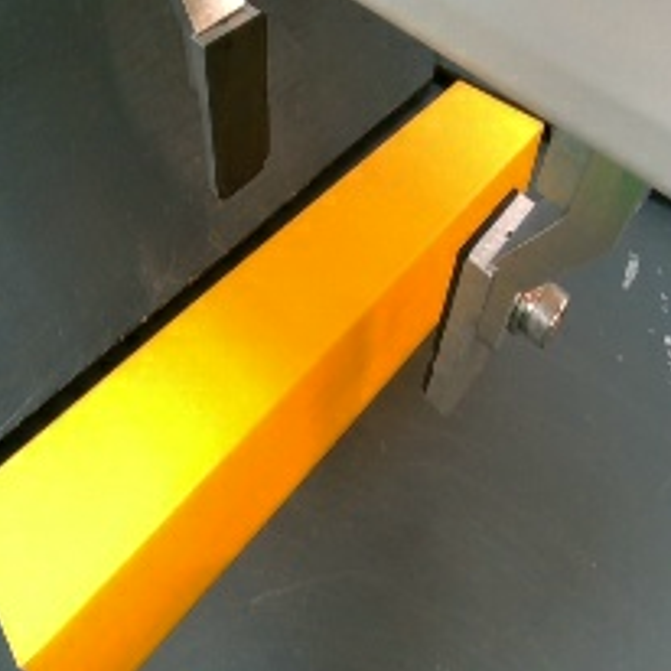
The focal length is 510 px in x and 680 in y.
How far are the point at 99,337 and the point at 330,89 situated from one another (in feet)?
0.42

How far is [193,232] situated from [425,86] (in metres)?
0.15

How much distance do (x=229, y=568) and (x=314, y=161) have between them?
0.449ft

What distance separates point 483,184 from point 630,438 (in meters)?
0.08

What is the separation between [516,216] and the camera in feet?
0.37

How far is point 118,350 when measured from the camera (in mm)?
178

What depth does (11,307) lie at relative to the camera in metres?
0.15

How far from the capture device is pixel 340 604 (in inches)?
5.38

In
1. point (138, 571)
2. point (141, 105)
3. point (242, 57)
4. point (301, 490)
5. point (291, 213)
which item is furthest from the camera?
point (291, 213)

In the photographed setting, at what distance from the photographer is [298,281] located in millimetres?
148

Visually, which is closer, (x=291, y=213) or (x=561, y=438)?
(x=561, y=438)

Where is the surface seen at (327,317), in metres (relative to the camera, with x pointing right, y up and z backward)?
(-0.002, 0.004, -0.141)

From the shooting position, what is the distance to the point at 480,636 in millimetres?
134

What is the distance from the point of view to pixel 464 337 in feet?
0.41

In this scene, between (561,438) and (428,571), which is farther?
(561,438)

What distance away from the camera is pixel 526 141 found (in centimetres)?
18.7

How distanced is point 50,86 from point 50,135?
1.2cm

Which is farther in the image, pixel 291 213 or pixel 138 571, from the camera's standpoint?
pixel 291 213

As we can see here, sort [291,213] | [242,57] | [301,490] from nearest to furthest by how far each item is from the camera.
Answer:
[242,57] < [301,490] < [291,213]

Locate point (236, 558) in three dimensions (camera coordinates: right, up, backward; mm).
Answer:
(-28, -48, -143)

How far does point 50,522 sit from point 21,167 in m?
0.10

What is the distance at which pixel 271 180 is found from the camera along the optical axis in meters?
0.21

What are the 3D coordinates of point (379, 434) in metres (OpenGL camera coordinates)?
(0.014, -0.024, -0.165)
